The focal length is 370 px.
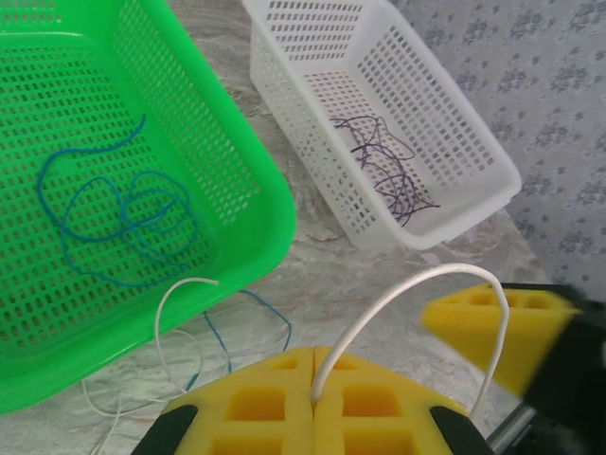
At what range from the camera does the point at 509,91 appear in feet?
2.109

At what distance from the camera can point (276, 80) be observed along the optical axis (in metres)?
0.411

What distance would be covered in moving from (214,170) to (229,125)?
4.9 centimetres

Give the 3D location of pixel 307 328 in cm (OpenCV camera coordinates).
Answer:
(0.0, 10.0, 37.0)

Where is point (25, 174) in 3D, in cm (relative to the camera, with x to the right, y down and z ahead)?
(-24.0, -4.5, 31.2)

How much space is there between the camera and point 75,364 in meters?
0.196

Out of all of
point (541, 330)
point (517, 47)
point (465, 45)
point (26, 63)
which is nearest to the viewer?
point (541, 330)

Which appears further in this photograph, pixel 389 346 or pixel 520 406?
pixel 520 406

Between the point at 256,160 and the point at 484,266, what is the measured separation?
386 mm

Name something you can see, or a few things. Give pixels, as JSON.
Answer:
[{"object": "white cable", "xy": [401, 286]}, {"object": "blue cable", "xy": [104, 218]}, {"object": "dark cable", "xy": [383, 166]}]

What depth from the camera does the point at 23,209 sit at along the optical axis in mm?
300

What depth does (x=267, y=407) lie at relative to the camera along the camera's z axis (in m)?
0.071

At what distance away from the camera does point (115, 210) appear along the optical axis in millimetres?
332

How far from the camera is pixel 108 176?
0.342m

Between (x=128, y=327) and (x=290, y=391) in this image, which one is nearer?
(x=290, y=391)

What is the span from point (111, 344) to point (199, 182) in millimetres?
194

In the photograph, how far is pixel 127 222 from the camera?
1.085 feet

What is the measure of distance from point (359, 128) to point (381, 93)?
0.272ft
